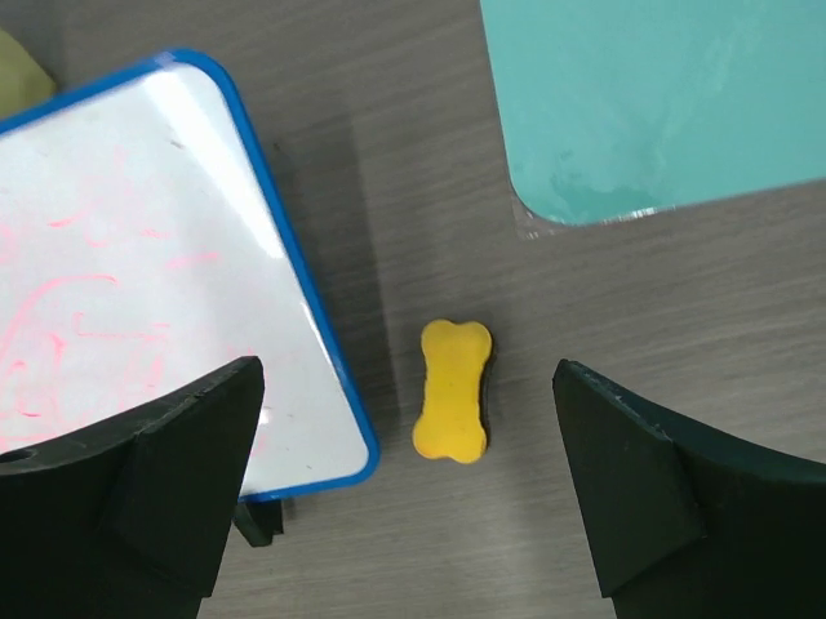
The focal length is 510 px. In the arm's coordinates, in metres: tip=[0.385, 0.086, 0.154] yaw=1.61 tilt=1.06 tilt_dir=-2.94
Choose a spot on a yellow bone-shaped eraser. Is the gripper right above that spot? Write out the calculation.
Yellow bone-shaped eraser: pixel (453, 391)
Where the gripper would land: (474, 379)
Gap right in the picture ≈ -0.011 m
Gap up in the picture ≈ -0.006 m
Picture right, in the arm's axes = (cos(yaw), sin(yaw)) = (cos(1.61), sin(1.61)) = (-0.039, 0.999)
Picture up, in the arm's axes = (-sin(yaw), cos(yaw)) = (-0.999, -0.039)
Move = gap right × picture right + gap up × picture up = -0.011 × (-0.039, 0.999) + (-0.006) × (-0.999, -0.039) = (0.006, -0.011) m
Target = tip + move = (0.385, 0.086) + (0.006, -0.011) = (0.391, 0.075) m
Length of the move = √(0.006² + (-0.011)²) = 0.013 m
Lined up (within 0.02 m)? 0.013 < 0.02, so yes
